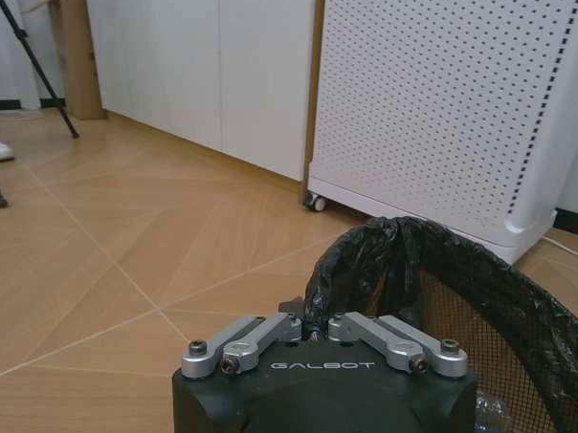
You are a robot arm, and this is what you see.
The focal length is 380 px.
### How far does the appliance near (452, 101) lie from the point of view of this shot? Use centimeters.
72.2

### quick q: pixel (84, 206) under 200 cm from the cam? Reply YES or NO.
YES.

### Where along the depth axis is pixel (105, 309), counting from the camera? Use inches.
25.2

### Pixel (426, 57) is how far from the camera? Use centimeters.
73.7

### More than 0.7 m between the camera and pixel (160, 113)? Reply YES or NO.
YES.

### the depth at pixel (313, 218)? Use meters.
1.022

